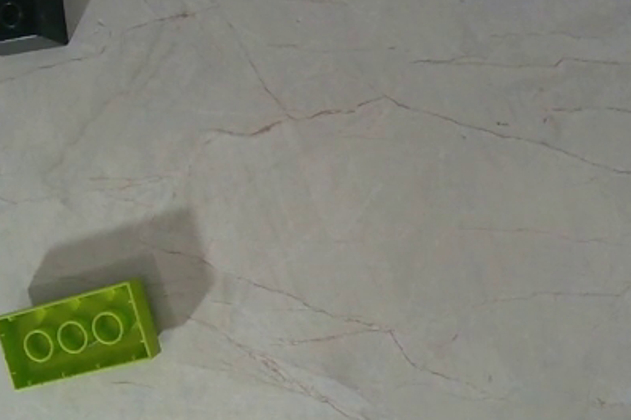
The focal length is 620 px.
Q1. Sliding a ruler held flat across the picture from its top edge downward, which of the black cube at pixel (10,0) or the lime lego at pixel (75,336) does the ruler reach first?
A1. The black cube.

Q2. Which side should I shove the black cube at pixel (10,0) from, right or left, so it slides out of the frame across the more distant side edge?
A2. Left.

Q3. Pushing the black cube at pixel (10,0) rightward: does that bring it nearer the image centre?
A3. Yes.

